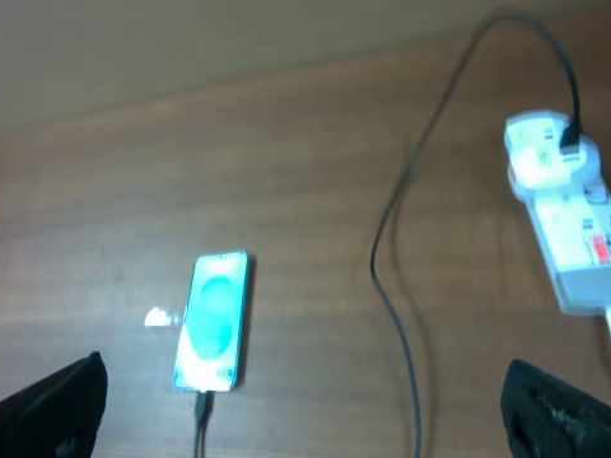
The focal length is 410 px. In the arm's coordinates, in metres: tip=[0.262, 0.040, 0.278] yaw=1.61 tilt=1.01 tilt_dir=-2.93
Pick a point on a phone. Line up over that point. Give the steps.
Phone: pixel (208, 360)
Where the gripper would land: (396, 455)
Offset right in the image ≈ -0.177 m
Offset up in the image ≈ 0.086 m
Image right, in the arm's axes = (cos(yaw), sin(yaw)) = (cos(1.61), sin(1.61)) = (-0.039, 0.999)
Image up, in the arm's axes = (-sin(yaw), cos(yaw)) = (-0.999, -0.039)
Move = offset right × image right + offset up × image up = -0.177 × (-0.039, 0.999) + 0.086 × (-0.999, -0.039) = (-0.079, -0.180) m
Target = tip + move = (0.262, 0.040) + (-0.079, -0.180) = (0.183, -0.140) m
Distance to move = √((-0.079)² + (-0.180)²) = 0.197 m
Lined up before moving (within 0.02 m)? 0.197 ≥ 0.02, so no
